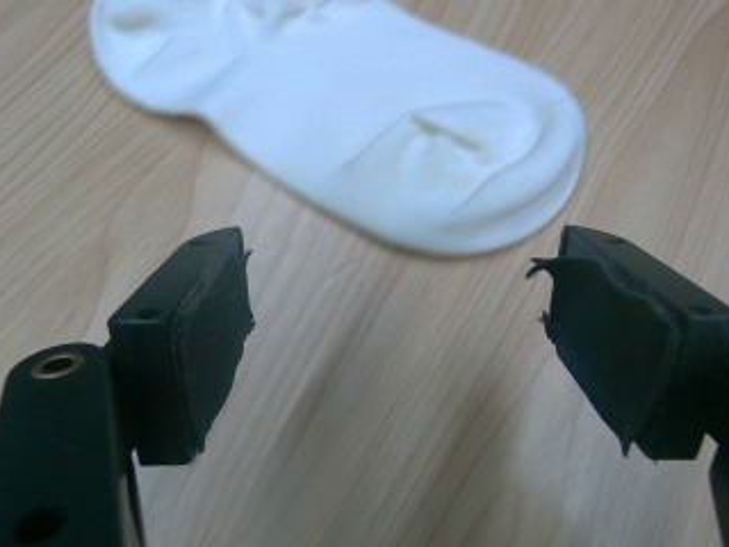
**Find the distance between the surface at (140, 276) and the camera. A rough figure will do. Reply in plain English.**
The surface at (140, 276) lies at roughly 6 in from the camera.

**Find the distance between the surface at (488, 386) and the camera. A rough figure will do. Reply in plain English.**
The surface at (488, 386) lies at roughly 5 in from the camera.

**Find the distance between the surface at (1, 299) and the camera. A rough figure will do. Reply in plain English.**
The surface at (1, 299) lies at roughly 5 in from the camera.

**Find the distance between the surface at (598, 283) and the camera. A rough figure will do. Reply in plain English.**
The surface at (598, 283) lies at roughly 3 in from the camera.

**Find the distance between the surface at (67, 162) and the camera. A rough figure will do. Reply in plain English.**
The surface at (67, 162) lies at roughly 6 in from the camera.

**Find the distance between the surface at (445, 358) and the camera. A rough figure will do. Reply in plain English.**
The surface at (445, 358) lies at roughly 5 in from the camera.

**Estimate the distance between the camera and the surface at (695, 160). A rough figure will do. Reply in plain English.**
Along the camera's viewing axis, the surface at (695, 160) is 6 in out.

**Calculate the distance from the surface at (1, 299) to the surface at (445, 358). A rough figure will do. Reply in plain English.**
In the real scene, the surface at (1, 299) and the surface at (445, 358) are separated by 5 in, point to point.

